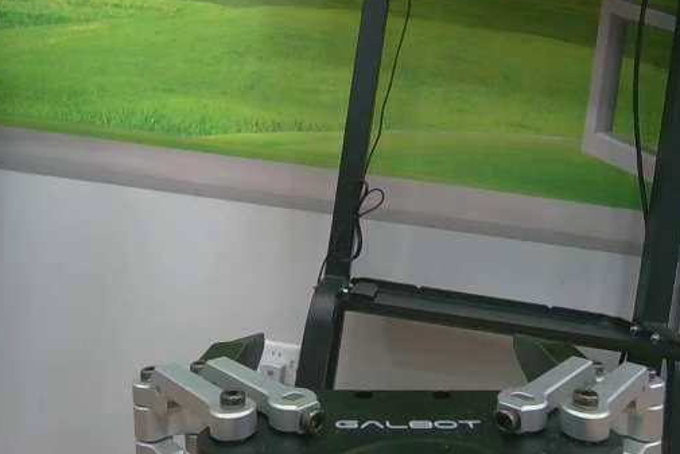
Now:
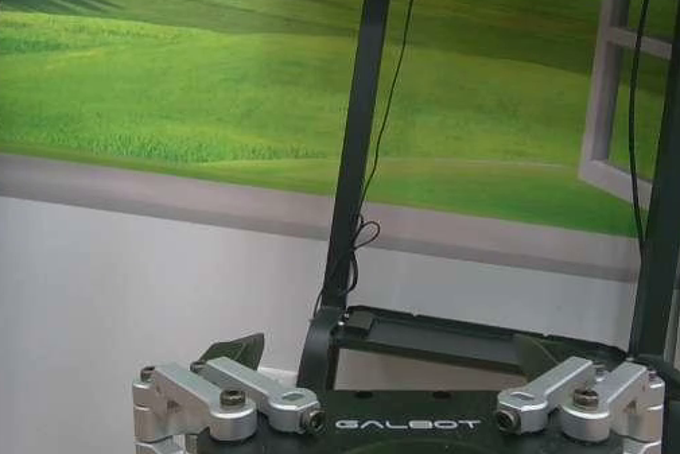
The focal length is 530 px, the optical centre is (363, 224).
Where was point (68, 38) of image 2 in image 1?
[70, 11]
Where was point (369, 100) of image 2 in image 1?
[373, 69]
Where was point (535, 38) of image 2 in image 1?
[538, 10]
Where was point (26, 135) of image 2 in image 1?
[29, 108]
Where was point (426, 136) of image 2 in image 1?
[429, 109]
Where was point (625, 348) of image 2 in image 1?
[629, 318]
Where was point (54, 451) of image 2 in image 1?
[57, 426]
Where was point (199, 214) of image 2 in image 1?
[203, 188]
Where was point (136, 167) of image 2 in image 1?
[139, 140]
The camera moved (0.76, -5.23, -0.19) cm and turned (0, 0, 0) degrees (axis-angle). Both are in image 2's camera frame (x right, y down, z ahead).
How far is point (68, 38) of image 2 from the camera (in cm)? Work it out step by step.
Match in image 1: (70, 11)
Lens distortion: small
With the camera's turn undone = (70, 11) rotated by (0, 0, 0) degrees = (70, 11)
Disparity in y = 11 - 38 = -27 px
Pixels from centre = 11 - 224 = -213 px
Depth = (focal length * move down - pixels from centre * move ahead) / disparity = (530 * (-5.23) - (-213) * (-0.19)) / (-27) = (-2771.9 - 40.47) / (-27) = -2812.37 / (-27) = 104.2 cm
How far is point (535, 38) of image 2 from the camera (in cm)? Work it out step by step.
Match in image 1: (538, 10)
Lens distortion: small
With the camera's turn undone = (538, 10) rotated by (0, 0, 0) degrees = (538, 10)
Disparity in y = 10 - 38 = -28 px
Pixels from centre = 10 - 224 = -214 px
Depth = (focal length * move down - pixels from centre * move ahead) / disparity = (530 * (-5.23) - (-214) * (-0.19)) / (-28) = (-2771.9 - 40.66) / (-28) = -2812.56 / (-28) = 100.4 cm
